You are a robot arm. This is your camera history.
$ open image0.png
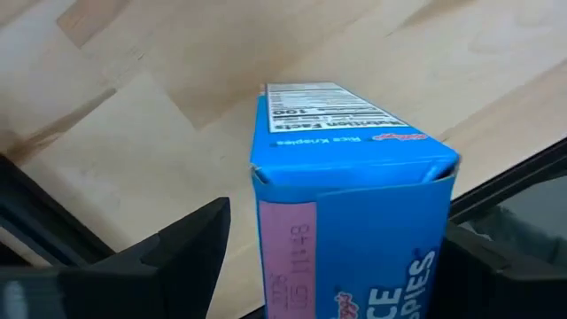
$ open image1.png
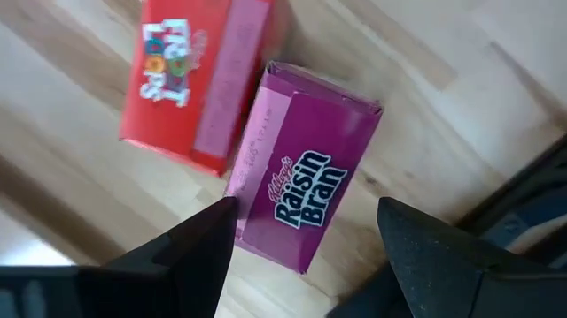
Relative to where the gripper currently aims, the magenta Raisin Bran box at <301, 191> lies 5 mm left and 13 mm up.
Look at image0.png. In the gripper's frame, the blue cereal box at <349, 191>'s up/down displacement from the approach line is 33 mm up.
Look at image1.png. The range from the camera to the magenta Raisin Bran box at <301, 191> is 97 mm.
